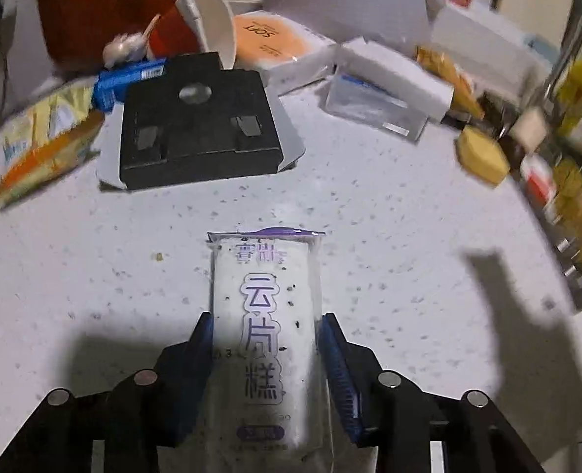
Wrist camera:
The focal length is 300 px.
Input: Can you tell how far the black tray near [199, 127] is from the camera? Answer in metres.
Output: Roughly 0.168 m.
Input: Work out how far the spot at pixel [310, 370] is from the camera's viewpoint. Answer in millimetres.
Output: Roughly 113 mm.
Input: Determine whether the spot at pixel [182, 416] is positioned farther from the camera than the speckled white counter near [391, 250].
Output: No.
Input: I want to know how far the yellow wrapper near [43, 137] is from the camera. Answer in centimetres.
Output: Roughly 14.6 cm.
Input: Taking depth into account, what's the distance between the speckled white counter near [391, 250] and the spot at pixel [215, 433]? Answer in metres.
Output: Roughly 0.138 m.
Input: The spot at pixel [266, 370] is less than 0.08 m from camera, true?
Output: No.
